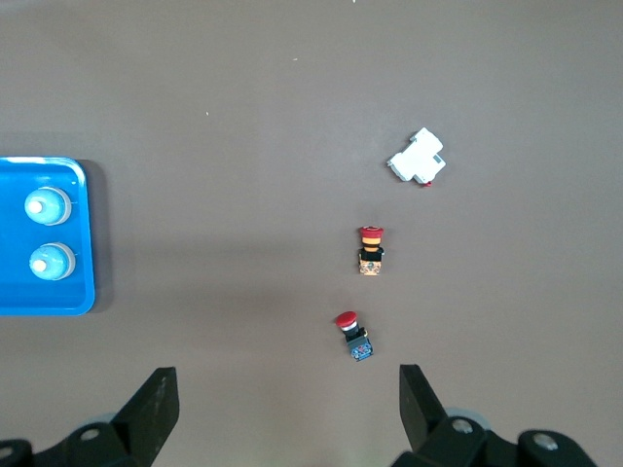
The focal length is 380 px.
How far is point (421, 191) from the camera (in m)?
0.621
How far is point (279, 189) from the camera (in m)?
0.626
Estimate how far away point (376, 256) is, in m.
0.610
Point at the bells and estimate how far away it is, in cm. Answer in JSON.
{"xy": [47, 207], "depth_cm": 59.4}
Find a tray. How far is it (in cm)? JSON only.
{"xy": [86, 242], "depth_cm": 61.1}
